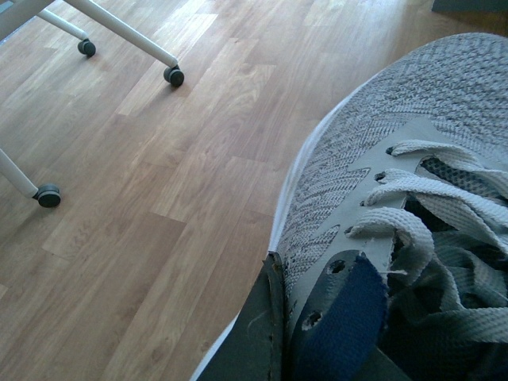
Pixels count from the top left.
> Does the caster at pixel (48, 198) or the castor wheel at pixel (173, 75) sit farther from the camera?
The castor wheel
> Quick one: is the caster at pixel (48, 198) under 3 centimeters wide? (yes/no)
No
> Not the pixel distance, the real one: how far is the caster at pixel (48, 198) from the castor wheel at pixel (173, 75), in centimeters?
47.2 centimeters
